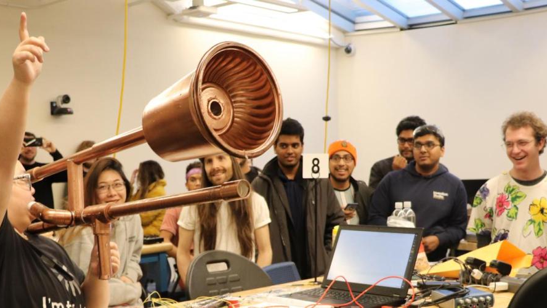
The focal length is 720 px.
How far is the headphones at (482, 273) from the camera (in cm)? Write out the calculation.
Opposite edges: (460, 269), (510, 274)
Physical span ≈ 20.2 cm
Apparent span = sqrt((510 - 460)^2 + (274 - 269)^2) = 50 px
Depth = focal length * physical span / apparent span = 720 * 20.2 / 50 = 290.9 cm
